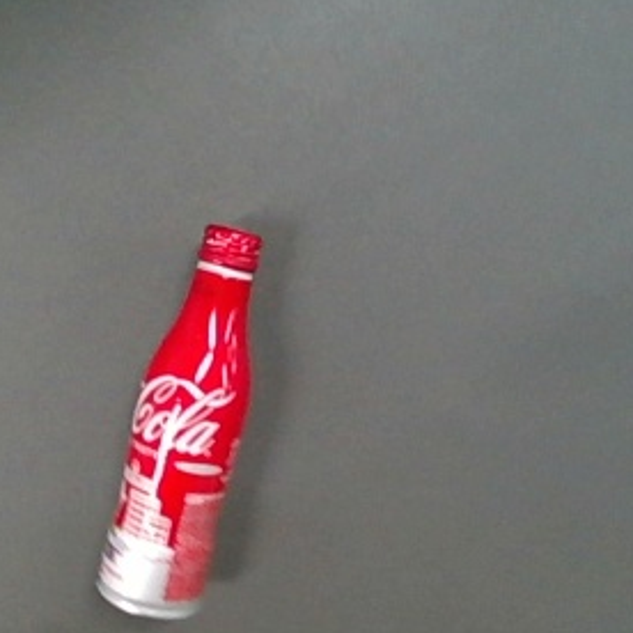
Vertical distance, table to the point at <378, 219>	0.0 cm
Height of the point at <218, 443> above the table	5.2 cm
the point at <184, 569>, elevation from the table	4.8 cm
